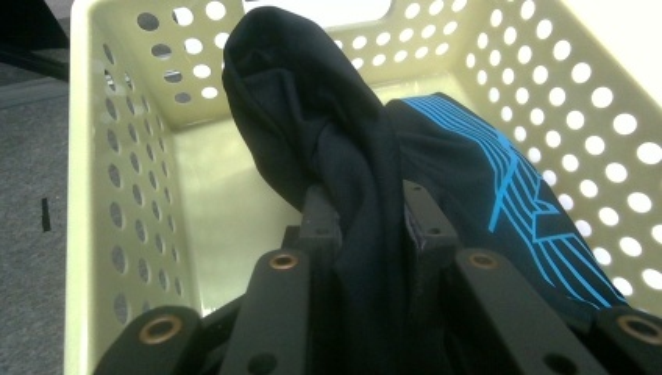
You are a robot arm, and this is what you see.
### At what distance from the camera does pixel (565, 188) appear? Tell me briefly.
Roughly 17.2 centimeters from the viewpoint.

### Pixel (149, 152) or the basket seen at (117, 157), which one's closer? Tell me briefly.
Closer: the basket seen at (117, 157)

